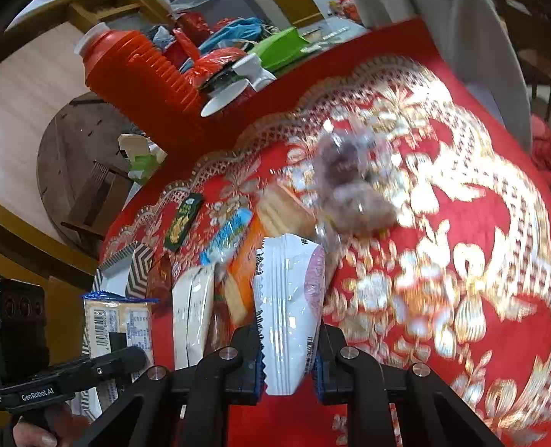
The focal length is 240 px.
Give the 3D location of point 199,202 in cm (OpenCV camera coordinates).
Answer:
(-11.1, -3.2, 33.2)

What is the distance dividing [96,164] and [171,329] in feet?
3.522

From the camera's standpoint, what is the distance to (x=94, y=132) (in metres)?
0.987

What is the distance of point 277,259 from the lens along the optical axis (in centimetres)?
8.7

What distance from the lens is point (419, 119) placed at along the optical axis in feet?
0.679

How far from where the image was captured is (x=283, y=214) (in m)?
0.158

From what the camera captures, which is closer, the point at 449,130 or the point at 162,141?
the point at 449,130

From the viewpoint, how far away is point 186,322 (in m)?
0.176

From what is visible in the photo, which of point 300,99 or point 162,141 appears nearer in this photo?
point 300,99

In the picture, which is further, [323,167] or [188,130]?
[188,130]

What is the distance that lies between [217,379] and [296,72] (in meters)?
0.306

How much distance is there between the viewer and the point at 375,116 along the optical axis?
0.241 metres

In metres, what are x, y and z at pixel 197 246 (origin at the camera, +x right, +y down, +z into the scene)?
(-0.102, 0.028, 0.295)

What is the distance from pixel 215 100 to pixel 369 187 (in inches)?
10.83

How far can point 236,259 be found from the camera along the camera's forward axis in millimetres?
197

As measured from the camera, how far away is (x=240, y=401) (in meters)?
0.059

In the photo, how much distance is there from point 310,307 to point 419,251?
0.120m
